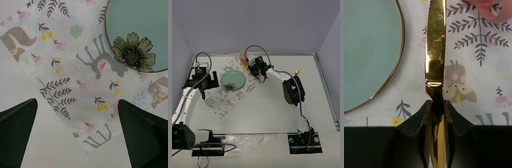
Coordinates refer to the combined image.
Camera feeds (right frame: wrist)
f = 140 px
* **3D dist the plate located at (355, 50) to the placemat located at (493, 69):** 18.4 centimetres.
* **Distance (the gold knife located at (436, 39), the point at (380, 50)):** 8.9 centimetres.
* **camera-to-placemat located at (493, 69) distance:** 19.0 centimetres.
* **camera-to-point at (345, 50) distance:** 18.9 centimetres.
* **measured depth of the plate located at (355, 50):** 18.9 centimetres.
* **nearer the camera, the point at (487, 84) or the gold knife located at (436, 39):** The gold knife located at (436, 39).
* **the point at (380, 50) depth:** 18.8 centimetres.
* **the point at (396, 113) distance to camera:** 19.1 centimetres.
